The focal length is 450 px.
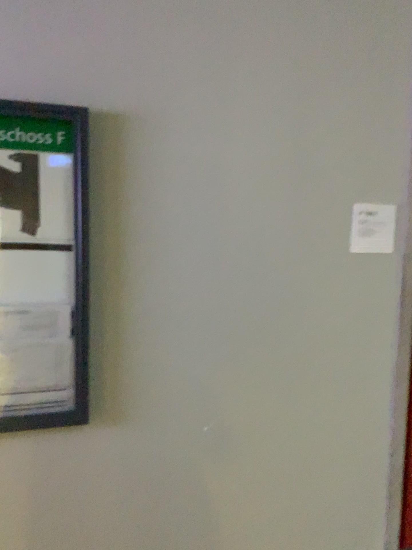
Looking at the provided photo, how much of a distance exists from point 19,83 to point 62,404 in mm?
1144

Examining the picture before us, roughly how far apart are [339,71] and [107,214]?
1134mm

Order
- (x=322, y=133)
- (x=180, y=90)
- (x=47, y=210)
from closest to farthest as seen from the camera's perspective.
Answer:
(x=47, y=210) → (x=180, y=90) → (x=322, y=133)

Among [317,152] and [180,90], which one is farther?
[317,152]

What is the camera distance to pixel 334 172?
6.27ft

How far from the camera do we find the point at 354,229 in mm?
1958

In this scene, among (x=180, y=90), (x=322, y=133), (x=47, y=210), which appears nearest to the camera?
(x=47, y=210)

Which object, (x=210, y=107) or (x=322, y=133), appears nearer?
(x=210, y=107)

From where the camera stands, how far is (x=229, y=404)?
186 centimetres

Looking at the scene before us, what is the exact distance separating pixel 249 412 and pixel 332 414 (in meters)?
0.41

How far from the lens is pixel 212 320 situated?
1.81m

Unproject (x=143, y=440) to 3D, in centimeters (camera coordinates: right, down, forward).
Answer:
(-24, 68, 177)

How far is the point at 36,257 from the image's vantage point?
1601mm

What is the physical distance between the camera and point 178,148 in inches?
67.4

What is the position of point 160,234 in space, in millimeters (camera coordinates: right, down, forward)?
(-170, -133, 1723)

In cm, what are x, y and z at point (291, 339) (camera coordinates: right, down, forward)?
(37, 30, 192)

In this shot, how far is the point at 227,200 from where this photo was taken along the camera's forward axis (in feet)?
5.86

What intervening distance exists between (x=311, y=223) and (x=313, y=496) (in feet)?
4.00

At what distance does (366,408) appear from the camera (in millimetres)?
2061

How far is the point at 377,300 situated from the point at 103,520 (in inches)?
58.0

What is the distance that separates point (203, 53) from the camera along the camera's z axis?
1705 millimetres

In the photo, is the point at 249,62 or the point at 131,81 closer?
the point at 131,81

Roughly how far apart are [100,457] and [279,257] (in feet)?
3.48
